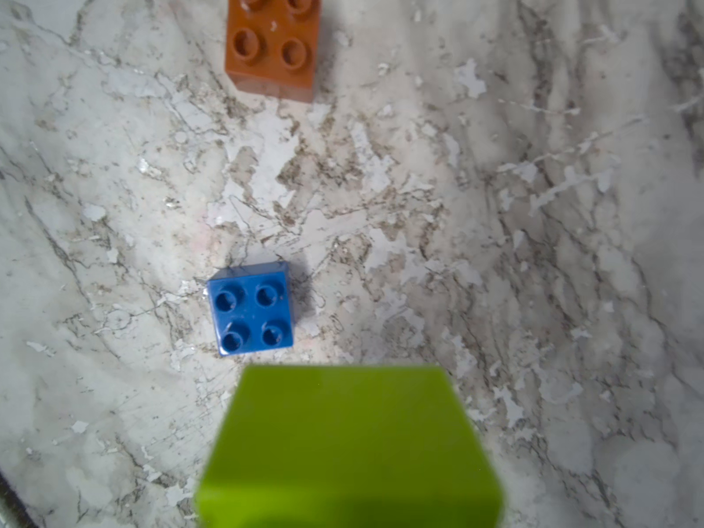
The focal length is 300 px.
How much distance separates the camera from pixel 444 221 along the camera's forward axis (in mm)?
145

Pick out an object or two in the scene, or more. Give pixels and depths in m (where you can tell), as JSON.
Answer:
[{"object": "orange brick", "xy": [274, 46], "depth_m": 0.102}, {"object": "lime green brick", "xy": [349, 447]}, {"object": "blue brick", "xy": [250, 307], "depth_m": 0.118}]

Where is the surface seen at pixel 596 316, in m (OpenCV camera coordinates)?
(0.129, 0.026, 0.169)

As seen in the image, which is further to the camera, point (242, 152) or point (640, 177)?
point (640, 177)

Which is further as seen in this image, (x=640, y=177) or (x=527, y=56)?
(x=640, y=177)

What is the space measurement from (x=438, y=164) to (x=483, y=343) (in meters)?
0.089

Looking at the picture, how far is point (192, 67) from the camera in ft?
0.379

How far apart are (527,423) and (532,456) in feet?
0.071

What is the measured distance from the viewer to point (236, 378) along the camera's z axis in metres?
0.145

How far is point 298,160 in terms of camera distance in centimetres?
12.9

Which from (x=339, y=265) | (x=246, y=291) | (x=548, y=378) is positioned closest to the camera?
(x=246, y=291)

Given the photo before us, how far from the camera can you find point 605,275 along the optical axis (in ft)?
0.540

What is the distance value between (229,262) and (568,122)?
0.167m

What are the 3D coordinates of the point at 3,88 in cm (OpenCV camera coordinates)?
(-13.9, -6.5, 10.6)

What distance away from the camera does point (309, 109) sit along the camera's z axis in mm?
126

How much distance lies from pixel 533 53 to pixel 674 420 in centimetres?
21.3

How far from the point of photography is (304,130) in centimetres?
12.7

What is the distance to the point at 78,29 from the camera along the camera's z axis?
0.106 m
